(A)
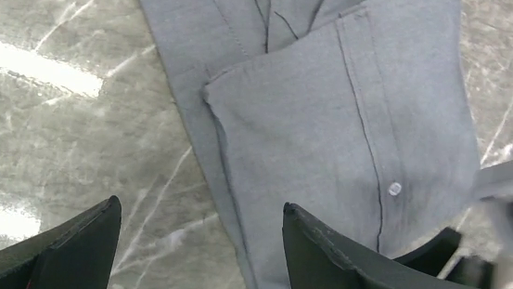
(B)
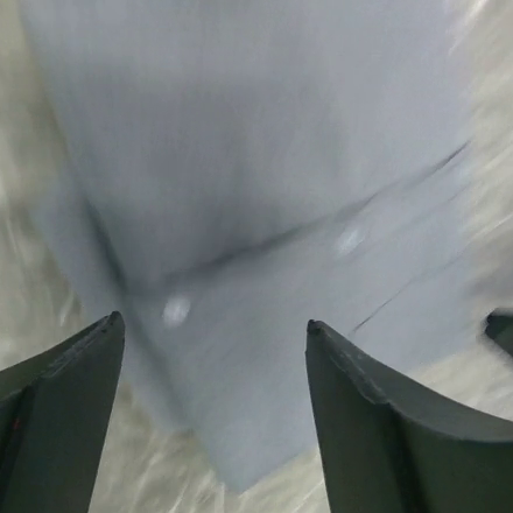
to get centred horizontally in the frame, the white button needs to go right.
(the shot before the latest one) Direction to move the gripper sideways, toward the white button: right.
